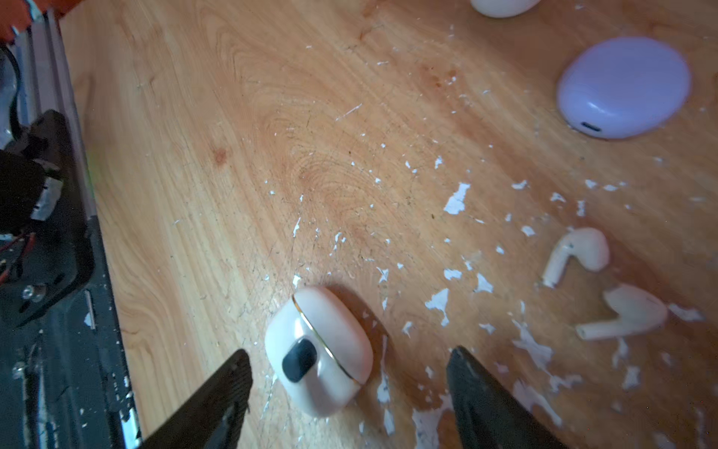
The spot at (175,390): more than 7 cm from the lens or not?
Yes.
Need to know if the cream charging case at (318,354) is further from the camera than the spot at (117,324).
No.
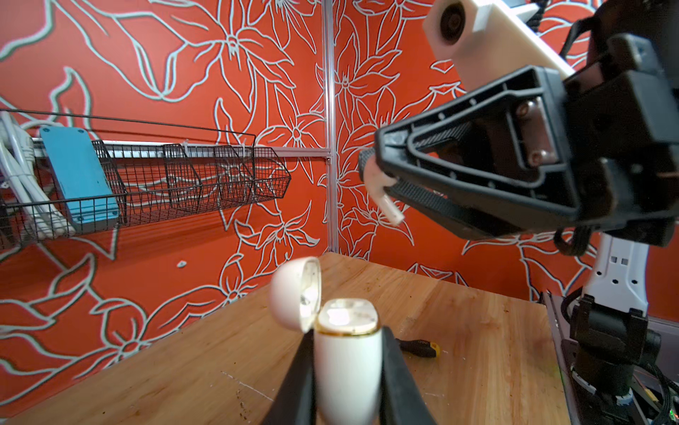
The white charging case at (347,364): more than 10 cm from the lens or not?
No.
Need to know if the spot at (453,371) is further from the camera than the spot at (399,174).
Yes.
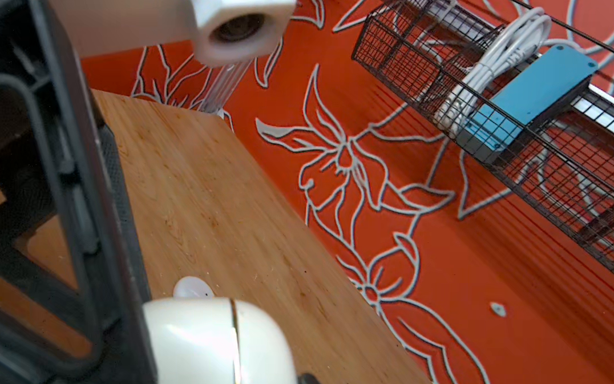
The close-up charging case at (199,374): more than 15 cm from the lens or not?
No.
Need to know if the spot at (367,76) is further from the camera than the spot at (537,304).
Yes.
